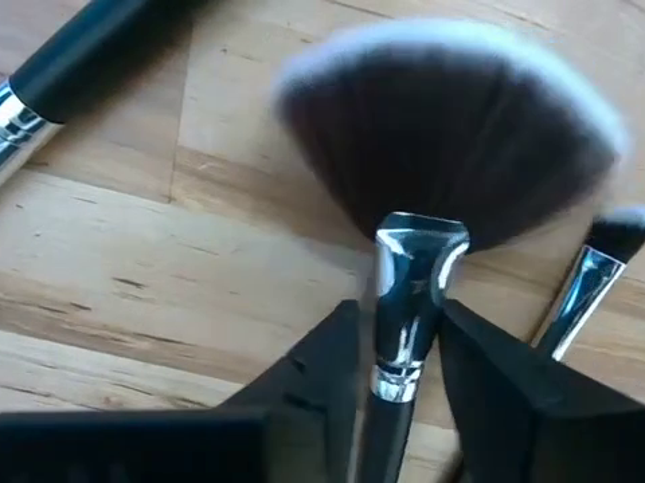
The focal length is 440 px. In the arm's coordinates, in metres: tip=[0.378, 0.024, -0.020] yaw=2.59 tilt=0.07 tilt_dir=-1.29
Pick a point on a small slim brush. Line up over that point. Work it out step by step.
Small slim brush: at (593, 274)
Going straight down, the gripper lands at: (405, 316)
Offset right in the image ≈ 0.039 m
Offset up in the image ≈ 0.016 m
Image right, in the arm's axes = (cos(yaw), sin(yaw)) = (cos(2.59), sin(2.59)) = (-0.852, 0.524)
Image up, in the arm's axes = (-sin(yaw), cos(yaw)) = (-0.524, -0.852)
Move = offset right * image right + offset up * image up = 0.039 * (-0.852, 0.524) + 0.016 * (-0.524, -0.852) = (-0.042, 0.007) m
Goal = tip + move = (0.378, 0.024) + (-0.042, 0.007) = (0.336, 0.031) m
Length of the move = sqrt((-0.042)^2 + 0.007^2) = 0.043 m
Lined up before the move (within 0.02 m)? 0.043 >= 0.02, so no
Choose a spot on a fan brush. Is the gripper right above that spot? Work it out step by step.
Fan brush: at (449, 148)
Going straight down, the gripper lands at: (405, 316)
Offset right in the image ≈ 0.007 m
Offset up in the image ≈ 0.043 m
Image right, in the arm's axes = (cos(yaw), sin(yaw)) = (cos(2.59), sin(2.59)) = (-0.852, 0.524)
Image up, in the arm's axes = (-sin(yaw), cos(yaw)) = (-0.524, -0.852)
Move = offset right * image right + offset up * image up = 0.007 * (-0.852, 0.524) + 0.043 * (-0.524, -0.852) = (-0.028, -0.033) m
Goal = tip + move = (0.378, 0.024) + (-0.028, -0.033) = (0.350, -0.009) m
Length of the move = sqrt((-0.028)^2 + (-0.033)^2) = 0.043 m
Lined up (within 0.02 m)? 0.043 >= 0.02, so no
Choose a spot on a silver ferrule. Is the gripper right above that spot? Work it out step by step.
Silver ferrule: at (7, 109)
Going straight down, the gripper lands at: (405, 316)
Offset right in the image ≈ -0.074 m
Offset up in the image ≈ 0.050 m
Image right, in the arm's axes = (cos(yaw), sin(yaw)) = (cos(2.59), sin(2.59)) = (-0.852, 0.524)
Image up, in the arm's axes = (-sin(yaw), cos(yaw)) = (-0.524, -0.852)
Move = offset right * image right + offset up * image up = -0.074 * (-0.852, 0.524) + 0.050 * (-0.524, -0.852) = (0.037, -0.081) m
Goal = tip + move = (0.378, 0.024) + (0.037, -0.081) = (0.415, -0.057) m
Length of the move = sqrt(0.037^2 + (-0.081)^2) = 0.089 m
Lined up (within 0.02 m)? 0.089 >= 0.02, so no
